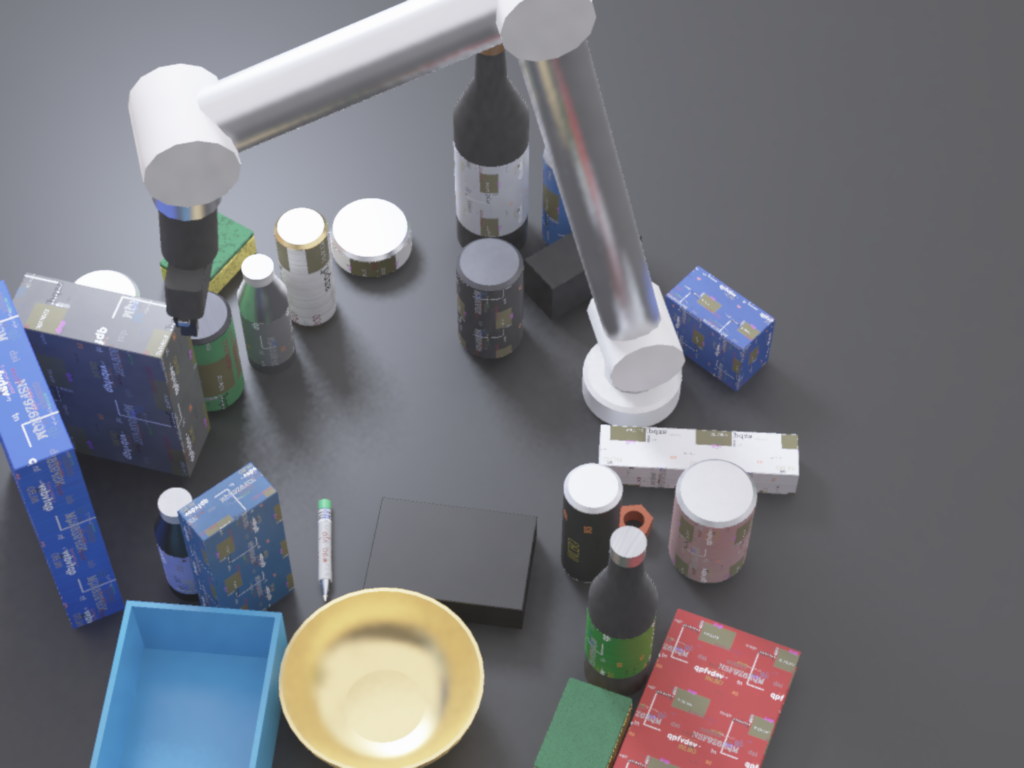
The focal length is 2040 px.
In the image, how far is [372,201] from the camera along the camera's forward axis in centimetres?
215.1

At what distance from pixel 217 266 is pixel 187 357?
0.219m

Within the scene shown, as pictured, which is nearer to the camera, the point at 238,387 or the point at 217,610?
the point at 217,610

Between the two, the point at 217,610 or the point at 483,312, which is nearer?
the point at 217,610

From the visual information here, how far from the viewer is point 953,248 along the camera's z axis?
2.161 m

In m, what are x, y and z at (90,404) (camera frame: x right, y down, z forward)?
(-0.399, 0.019, 1.929)

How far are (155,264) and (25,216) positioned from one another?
160mm

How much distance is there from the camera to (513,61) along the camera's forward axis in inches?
91.10

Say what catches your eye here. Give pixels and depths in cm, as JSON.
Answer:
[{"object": "box", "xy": [238, 543], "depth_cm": 179.5}]

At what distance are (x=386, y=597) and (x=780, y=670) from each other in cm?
36.4

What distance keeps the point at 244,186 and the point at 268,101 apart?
0.665 meters

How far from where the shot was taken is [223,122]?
1554 millimetres

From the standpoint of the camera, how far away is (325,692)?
185.3 cm

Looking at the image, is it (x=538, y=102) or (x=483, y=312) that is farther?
(x=483, y=312)

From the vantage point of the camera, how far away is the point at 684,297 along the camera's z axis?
2032 mm

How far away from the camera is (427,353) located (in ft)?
6.829

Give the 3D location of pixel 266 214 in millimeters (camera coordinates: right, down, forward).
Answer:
(-263, -182, 2186)

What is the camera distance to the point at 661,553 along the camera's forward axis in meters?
1.948
